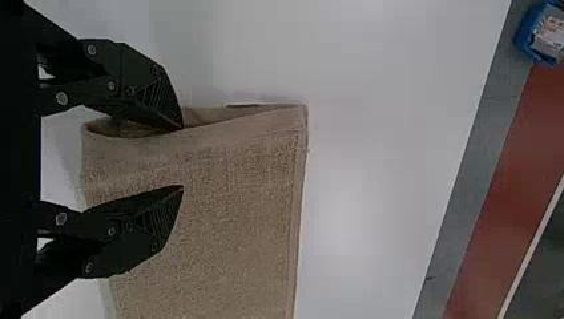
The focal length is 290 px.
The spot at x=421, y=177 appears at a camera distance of 34.0 centimeters.
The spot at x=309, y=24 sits 23.4 centimeters from the camera.
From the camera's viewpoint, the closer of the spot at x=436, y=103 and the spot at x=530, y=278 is the spot at x=436, y=103.
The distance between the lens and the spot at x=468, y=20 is 28.3 centimeters.
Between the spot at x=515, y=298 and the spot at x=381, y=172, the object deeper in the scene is the spot at x=515, y=298.
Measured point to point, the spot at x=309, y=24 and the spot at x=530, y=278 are 352.7 centimeters apart.
